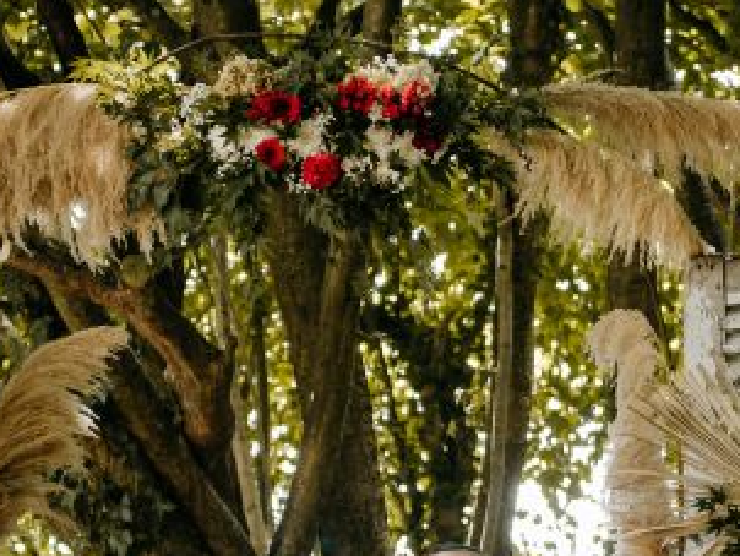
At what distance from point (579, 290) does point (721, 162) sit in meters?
5.26

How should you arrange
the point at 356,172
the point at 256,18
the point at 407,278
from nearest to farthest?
the point at 356,172
the point at 256,18
the point at 407,278

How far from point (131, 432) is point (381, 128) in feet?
5.13

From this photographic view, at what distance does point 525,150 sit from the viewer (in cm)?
542

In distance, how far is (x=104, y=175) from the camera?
536cm

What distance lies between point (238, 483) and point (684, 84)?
3.48m

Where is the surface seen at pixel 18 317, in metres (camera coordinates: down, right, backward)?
(0.13, -1.20, -7.21)

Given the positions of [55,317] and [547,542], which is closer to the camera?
[55,317]

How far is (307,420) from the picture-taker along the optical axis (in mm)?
6516

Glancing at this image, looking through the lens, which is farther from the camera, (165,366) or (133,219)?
(165,366)

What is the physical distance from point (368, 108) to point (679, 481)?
1.22m

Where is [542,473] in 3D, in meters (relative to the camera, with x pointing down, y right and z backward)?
(0.99, 0.87, -10.56)

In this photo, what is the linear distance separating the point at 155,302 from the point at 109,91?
2.91 ft

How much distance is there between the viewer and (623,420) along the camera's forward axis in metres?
5.50

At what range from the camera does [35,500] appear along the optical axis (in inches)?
226

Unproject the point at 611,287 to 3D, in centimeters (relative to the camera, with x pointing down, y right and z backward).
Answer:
(3, 80, -699)

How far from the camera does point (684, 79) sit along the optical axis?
9943 millimetres

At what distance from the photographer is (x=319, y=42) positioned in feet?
17.8

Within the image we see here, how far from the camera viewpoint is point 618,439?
551cm

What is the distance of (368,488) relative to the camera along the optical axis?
23.5 feet

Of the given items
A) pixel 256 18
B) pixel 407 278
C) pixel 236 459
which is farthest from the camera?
pixel 407 278

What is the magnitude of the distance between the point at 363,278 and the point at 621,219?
1.13 metres

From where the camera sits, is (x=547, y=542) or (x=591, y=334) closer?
(x=591, y=334)
